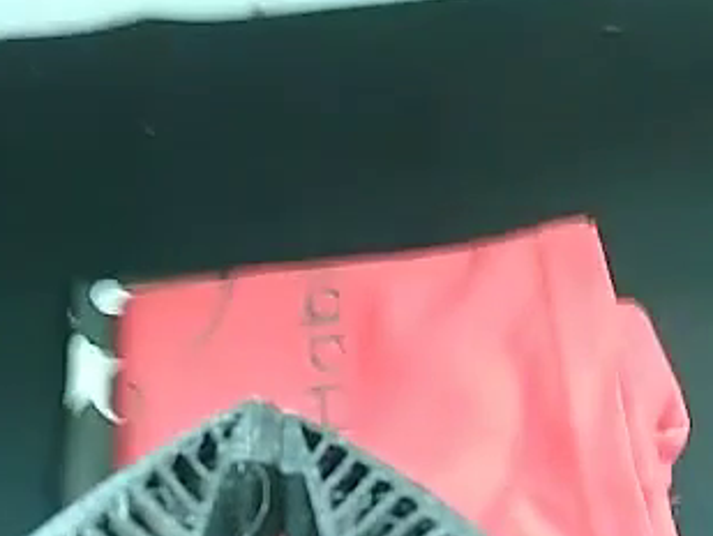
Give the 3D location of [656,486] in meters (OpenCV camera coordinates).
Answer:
(0.094, 0.068, 0.335)

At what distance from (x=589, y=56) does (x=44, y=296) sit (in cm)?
25.3

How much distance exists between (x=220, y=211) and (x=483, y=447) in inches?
5.51

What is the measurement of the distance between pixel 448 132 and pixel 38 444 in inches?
8.05

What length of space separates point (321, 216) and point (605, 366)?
12.5 centimetres

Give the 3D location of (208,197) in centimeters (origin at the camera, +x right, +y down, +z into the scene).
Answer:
(-5.8, -2.8, 40.9)

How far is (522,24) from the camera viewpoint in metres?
0.47

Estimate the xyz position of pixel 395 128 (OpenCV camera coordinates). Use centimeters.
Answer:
(1.6, -5.8, 43.4)

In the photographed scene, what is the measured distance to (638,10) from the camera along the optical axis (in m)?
0.48

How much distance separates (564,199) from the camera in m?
0.43

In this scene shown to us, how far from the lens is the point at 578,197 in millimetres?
428

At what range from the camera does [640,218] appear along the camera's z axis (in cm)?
42.6

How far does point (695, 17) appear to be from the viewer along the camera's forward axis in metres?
0.48

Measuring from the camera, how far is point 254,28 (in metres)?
0.45

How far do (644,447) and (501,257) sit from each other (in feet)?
0.26

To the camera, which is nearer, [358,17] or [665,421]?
[665,421]

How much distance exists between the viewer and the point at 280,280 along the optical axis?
372 millimetres

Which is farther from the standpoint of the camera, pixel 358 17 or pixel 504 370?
pixel 358 17

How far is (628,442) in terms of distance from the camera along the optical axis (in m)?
0.34

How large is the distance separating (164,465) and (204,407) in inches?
9.27
